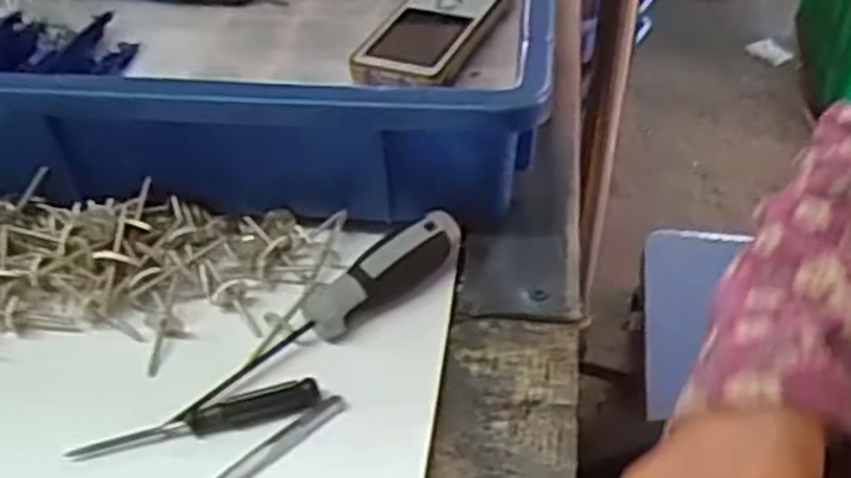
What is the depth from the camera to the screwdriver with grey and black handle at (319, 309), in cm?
35.1
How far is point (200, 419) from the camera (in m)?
0.316
